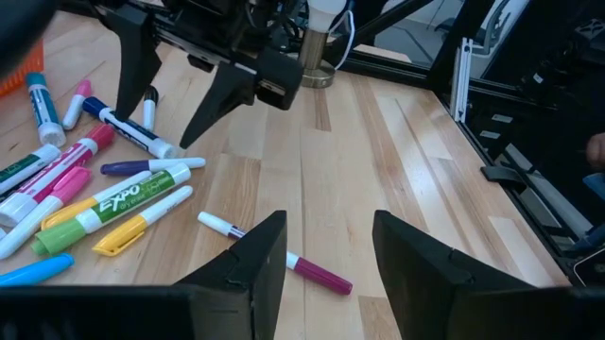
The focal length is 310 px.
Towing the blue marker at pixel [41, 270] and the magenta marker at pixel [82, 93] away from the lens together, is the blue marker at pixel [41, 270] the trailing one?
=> yes
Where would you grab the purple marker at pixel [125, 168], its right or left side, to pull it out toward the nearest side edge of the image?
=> left
